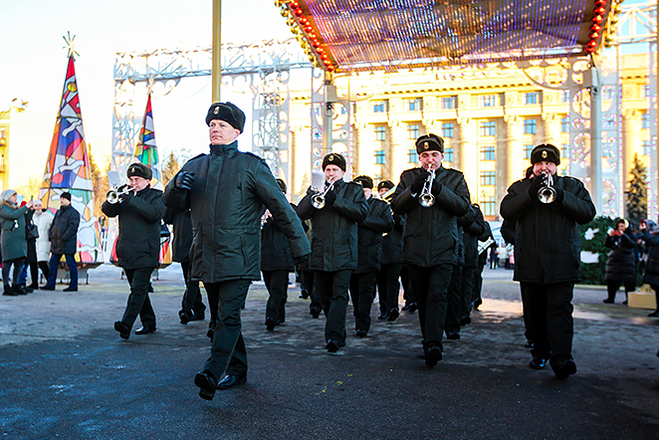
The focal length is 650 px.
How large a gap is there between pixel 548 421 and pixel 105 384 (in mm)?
3092

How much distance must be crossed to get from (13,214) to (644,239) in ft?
36.9

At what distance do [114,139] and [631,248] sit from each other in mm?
18018

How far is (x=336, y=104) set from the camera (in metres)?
15.7

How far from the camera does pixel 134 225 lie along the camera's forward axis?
7.13m

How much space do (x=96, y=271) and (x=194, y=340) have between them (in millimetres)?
15661

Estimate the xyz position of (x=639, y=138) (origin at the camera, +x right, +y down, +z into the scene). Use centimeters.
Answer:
(2901, -759, 6238)

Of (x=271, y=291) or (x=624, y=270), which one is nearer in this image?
(x=271, y=291)

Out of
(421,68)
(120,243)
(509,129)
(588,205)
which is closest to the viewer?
(588,205)

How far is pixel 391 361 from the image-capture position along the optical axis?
5919 millimetres

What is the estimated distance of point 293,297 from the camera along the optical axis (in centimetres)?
1308

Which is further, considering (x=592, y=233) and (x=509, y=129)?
(x=509, y=129)

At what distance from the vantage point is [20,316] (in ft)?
28.6

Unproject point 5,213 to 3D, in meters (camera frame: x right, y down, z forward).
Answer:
(-5.99, -0.12, 11.74)

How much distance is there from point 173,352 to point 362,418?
278cm

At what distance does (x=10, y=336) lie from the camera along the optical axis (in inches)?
272

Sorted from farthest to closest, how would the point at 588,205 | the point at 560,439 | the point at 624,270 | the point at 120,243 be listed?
1. the point at 624,270
2. the point at 120,243
3. the point at 588,205
4. the point at 560,439

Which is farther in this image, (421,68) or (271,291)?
(421,68)

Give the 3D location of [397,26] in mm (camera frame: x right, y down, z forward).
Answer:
(1384, -3948, 13386)

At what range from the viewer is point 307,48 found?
14.0m

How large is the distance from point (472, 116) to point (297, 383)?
6323 cm

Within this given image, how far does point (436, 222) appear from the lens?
19.2ft

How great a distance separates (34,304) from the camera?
403 inches
